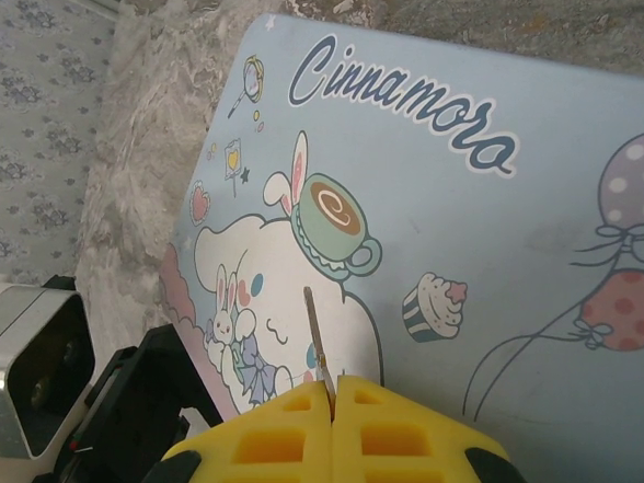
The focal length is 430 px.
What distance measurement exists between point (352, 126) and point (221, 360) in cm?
9.0

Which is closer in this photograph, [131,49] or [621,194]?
[621,194]

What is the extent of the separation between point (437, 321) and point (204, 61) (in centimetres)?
36.5

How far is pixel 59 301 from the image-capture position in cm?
14.4

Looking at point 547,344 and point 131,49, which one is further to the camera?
point 131,49

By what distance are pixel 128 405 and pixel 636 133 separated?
0.196m

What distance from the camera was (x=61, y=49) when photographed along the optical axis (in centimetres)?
65.7

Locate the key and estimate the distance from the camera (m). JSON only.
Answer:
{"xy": [315, 338], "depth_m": 0.114}

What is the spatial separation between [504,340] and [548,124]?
41mm

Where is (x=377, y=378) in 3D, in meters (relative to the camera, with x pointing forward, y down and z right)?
(0.101, 0.033, 0.013)

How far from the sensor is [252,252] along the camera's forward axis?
0.480 ft

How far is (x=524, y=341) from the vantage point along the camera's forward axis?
7.9cm

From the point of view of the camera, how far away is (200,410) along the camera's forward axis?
0.222 metres

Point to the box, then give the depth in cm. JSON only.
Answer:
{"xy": [501, 251], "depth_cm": 8.4}

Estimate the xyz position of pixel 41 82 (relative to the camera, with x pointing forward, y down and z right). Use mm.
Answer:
(642, -239, -423)

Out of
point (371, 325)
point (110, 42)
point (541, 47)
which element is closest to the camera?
point (371, 325)

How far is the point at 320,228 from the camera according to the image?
0.404 ft

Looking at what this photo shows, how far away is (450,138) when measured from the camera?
0.314 feet

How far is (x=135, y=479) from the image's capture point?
0.174 meters
